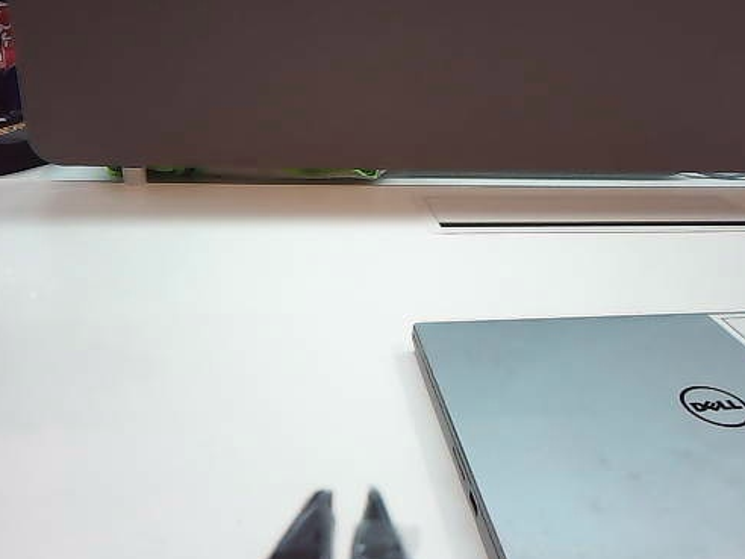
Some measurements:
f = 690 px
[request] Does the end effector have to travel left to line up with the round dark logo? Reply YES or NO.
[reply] NO
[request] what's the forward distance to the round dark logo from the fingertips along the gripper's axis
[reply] 9.8 inches
